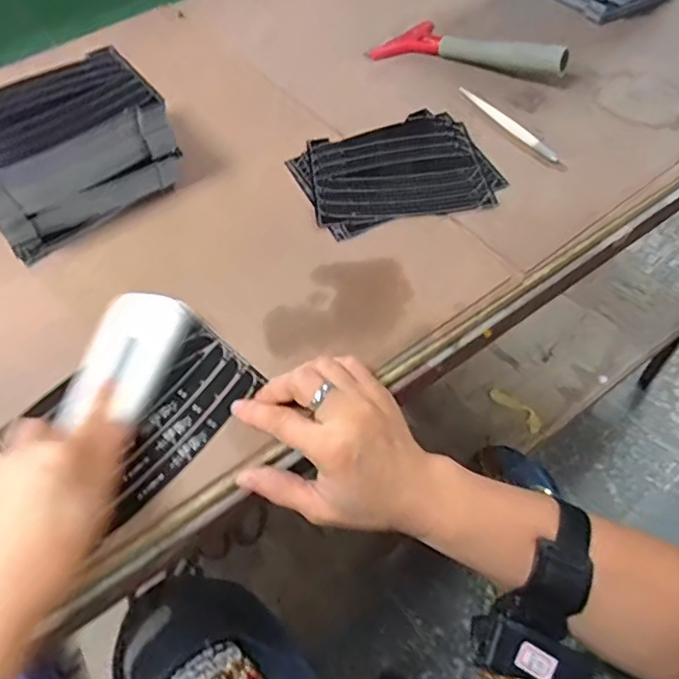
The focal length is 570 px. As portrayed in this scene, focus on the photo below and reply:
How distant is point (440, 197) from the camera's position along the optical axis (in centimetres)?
50.2

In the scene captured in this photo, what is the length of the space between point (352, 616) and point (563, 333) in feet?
1.955

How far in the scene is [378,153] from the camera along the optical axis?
1.754ft

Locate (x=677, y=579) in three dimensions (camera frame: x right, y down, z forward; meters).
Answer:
(0.210, 0.147, 0.383)

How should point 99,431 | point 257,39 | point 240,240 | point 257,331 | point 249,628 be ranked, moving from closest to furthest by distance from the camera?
point 99,431 → point 257,331 → point 240,240 → point 249,628 → point 257,39

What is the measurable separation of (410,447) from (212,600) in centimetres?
29.4

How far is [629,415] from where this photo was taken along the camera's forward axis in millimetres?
1161

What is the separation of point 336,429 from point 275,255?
0.183 m

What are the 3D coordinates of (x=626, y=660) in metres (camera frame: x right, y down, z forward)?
(0.175, 0.194, 0.382)

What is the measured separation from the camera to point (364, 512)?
1.194 feet

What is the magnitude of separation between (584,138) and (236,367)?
395mm

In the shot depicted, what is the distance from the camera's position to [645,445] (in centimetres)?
113.6

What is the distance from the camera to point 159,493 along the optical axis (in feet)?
1.212

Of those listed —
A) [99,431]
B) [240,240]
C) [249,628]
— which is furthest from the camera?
[249,628]

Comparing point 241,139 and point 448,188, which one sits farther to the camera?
point 241,139

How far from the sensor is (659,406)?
116.8cm

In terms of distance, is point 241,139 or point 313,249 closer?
point 313,249

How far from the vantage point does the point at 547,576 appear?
0.377 m

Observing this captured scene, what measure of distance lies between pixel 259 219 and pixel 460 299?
0.632ft

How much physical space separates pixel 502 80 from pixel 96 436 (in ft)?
1.710

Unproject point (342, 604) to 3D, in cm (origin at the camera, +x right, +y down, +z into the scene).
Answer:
(0.3, 44.4, 102.5)

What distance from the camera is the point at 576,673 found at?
377mm

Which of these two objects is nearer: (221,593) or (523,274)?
(523,274)
